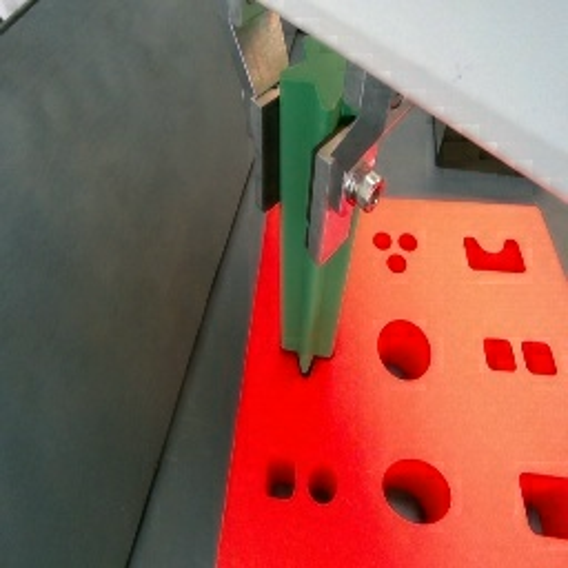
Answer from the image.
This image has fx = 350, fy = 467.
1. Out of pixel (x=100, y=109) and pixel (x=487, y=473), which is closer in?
pixel (x=487, y=473)
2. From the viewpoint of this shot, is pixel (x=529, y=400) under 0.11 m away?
no
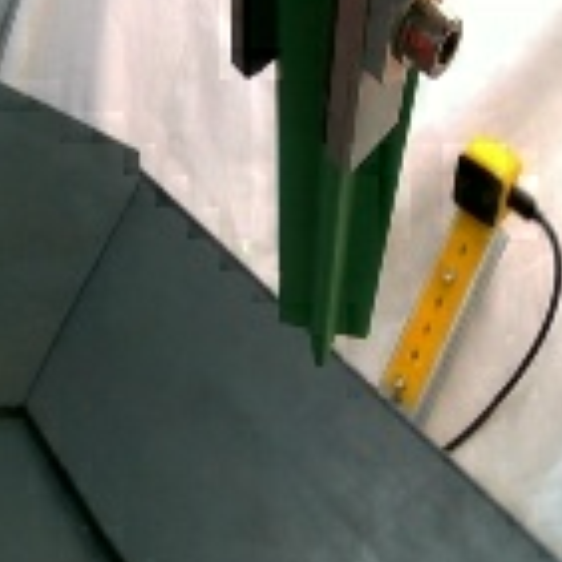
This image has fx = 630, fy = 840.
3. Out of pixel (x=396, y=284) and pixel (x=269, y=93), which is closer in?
pixel (x=396, y=284)
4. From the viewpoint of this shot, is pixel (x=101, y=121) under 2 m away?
yes
